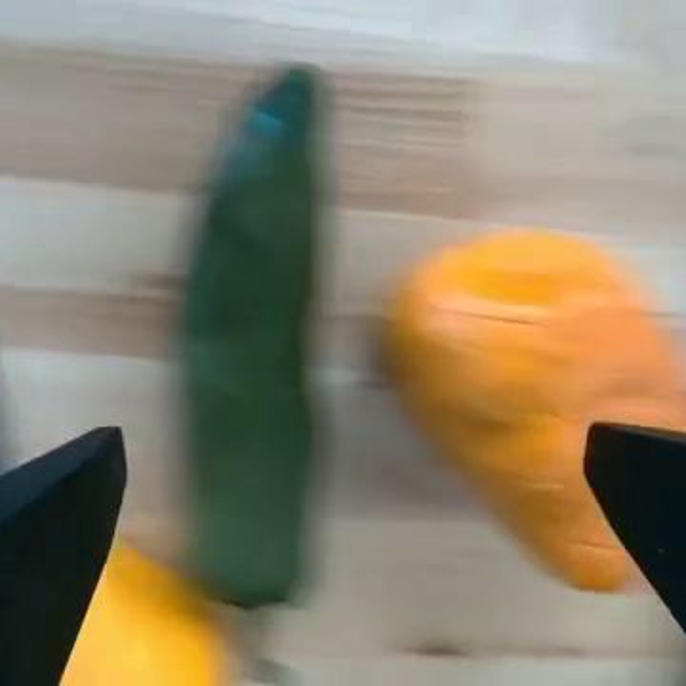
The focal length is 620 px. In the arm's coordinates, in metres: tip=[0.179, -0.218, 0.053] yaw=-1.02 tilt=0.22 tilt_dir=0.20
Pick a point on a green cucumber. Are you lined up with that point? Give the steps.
Green cucumber: pixel (250, 326)
Going straight down, the gripper lands at: (321, 375)
Offset right in the image ≈ -0.020 m
Offset up in the image ≈ 0.018 m
Image right, in the arm's axes = (cos(yaw), sin(yaw)) = (cos(-1.02), sin(-1.02)) = (0.523, -0.852)
Image up, in the arm's axes = (-sin(yaw), cos(yaw)) = (0.852, 0.523)
Move = offset right × image right + offset up × image up = -0.020 × (0.523, -0.852) + 0.018 × (0.852, 0.523) = (0.005, 0.026) m
New position = tip + move = (0.179, -0.218) + (0.005, 0.026) = (0.184, -0.192) m
Distance to move = √(0.005² + 0.026²) = 0.026 m
Lined up (within 0.02 m)? 0.026 ≥ 0.02, so no
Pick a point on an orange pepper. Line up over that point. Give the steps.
Orange pepper: pixel (538, 399)
Going straight down, the gripper lands at: (321, 375)
Offset right in the image ≈ 0.040 m
Offset up in the image ≈ 0.005 m (measured in the arm's xy plane; from this camera angle, the point appears below the landing spot)
Image right, in the arm's axes = (cos(yaw), sin(yaw)) = (cos(-1.02), sin(-1.02)) = (0.523, -0.852)
Image up, in the arm's axes = (-sin(yaw), cos(yaw)) = (0.852, 0.523)
Move = offset right × image right + offset up × image up = 0.040 × (0.523, -0.852) + 0.005 × (0.852, 0.523) = (0.025, -0.031) m
New position = tip + move = (0.179, -0.218) + (0.025, -0.031) = (0.204, -0.249) m
Distance to move = √(0.025² + (-0.031)²) = 0.040 m
Already lined up (within 0.02 m)? 0.040 ≥ 0.02, so no
